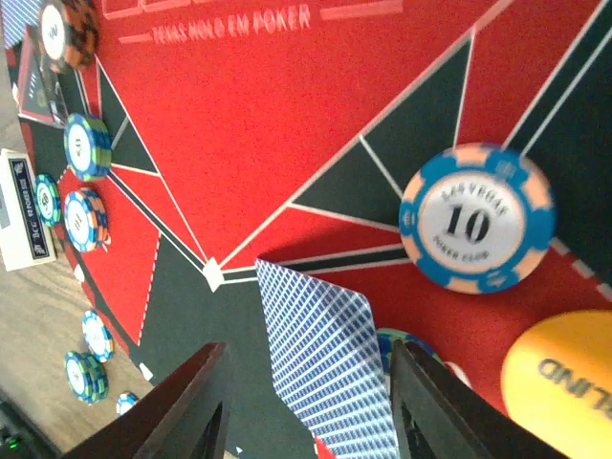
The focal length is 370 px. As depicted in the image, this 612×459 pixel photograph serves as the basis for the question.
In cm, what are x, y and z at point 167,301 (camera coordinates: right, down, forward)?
(-7.8, 4.1, 21.2)

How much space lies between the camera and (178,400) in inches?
2.50

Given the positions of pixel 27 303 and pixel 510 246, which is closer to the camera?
pixel 510 246

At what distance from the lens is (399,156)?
0.118 m

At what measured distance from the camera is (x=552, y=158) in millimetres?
94

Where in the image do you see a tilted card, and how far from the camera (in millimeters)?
(325, 363), 134 millimeters

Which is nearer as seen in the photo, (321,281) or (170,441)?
(170,441)

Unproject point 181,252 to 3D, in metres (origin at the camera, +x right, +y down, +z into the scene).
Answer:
(-0.064, 0.012, 0.196)

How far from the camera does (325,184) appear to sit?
136 mm

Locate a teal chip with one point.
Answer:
(384, 343)

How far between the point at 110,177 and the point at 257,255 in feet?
0.408

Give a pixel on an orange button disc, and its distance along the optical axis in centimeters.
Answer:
[564, 383], 9.7 centimeters

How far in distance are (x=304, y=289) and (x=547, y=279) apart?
7.6 centimetres

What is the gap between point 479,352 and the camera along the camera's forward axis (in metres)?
0.113

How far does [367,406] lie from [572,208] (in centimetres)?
8.2

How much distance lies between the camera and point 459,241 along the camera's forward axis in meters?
0.105

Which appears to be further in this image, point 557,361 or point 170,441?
point 557,361

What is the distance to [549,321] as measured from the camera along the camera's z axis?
0.326 feet

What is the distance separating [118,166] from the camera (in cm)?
21.9

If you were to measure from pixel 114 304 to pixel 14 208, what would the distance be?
0.125 metres
